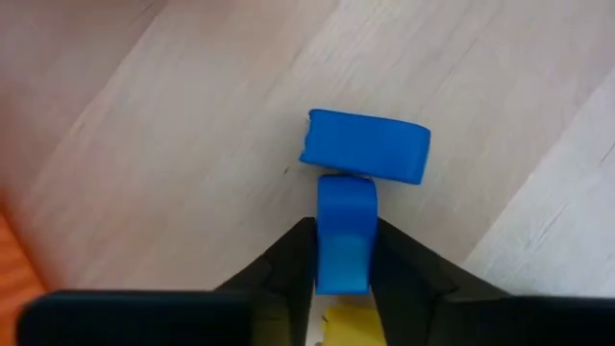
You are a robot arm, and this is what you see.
(1) Looking at this photo, what's the depth of the surface at (55,63) (inches)? Roughly is fine. Leave out the unit.
Solution: 4
(2) From the surface at (382,207), how far is the surface at (119,117) (inches)? Roughly is fine. Leave out the unit.
Solution: 4
(3) What's the camera's distance to the surface at (24,164) (inches)? Roughly is fine. Leave out the unit.
Solution: 4
(4) What's the as-the-crow-flies distance from the surface at (24,164) to the surface at (546,69) (inches)? Roughly is fine. Leave out the unit.
Solution: 8
